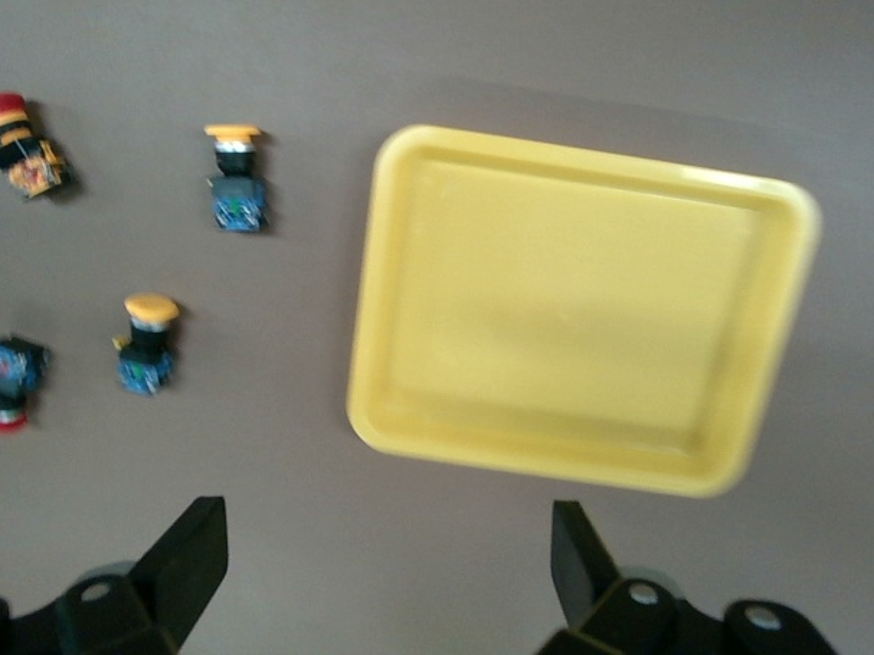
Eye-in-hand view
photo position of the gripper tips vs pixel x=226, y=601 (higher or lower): higher
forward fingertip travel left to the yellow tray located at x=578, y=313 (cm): 30.3
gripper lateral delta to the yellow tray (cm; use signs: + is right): +13.4
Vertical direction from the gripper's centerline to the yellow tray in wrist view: up
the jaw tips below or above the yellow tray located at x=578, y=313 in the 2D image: below
